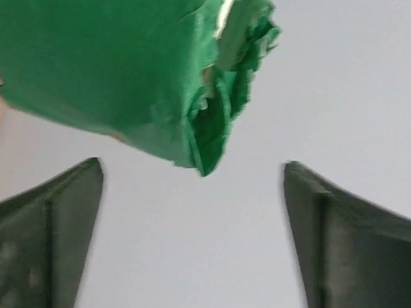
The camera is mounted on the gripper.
Q: From the tips of the fingers, how far is it to the roll @ (x=92, y=26)? Roughly is fine.
A: approximately 68mm
